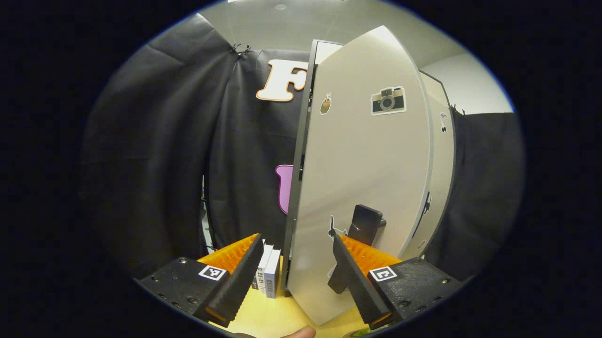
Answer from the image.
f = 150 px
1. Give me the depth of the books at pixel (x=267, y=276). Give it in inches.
13.9 in from the camera.
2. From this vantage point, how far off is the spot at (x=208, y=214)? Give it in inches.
About 24.1 in from the camera.
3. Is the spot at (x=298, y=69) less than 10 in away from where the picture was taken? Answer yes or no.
No.
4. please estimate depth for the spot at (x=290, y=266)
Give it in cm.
Around 34.3 cm.
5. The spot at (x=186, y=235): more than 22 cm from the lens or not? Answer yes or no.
Yes.
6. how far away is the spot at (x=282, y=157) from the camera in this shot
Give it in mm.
Maybe 668 mm.
